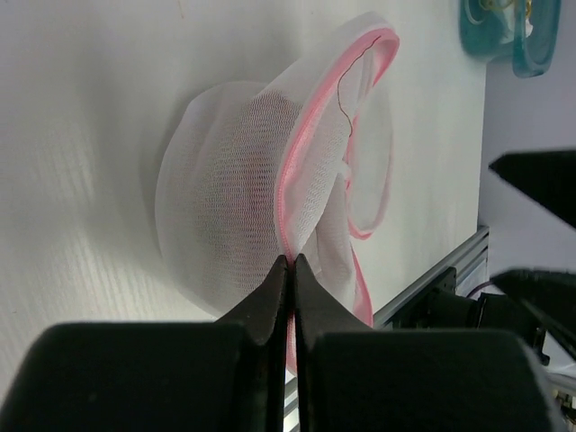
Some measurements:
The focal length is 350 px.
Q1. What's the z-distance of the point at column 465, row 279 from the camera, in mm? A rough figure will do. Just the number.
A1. 664

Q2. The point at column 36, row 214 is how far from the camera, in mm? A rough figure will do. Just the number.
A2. 168

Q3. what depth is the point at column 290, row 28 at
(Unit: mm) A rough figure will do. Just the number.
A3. 269

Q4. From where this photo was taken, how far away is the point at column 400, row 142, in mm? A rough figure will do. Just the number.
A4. 418

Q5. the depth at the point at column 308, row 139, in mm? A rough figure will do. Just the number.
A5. 145

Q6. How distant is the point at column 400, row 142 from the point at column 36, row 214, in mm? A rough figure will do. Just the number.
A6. 365

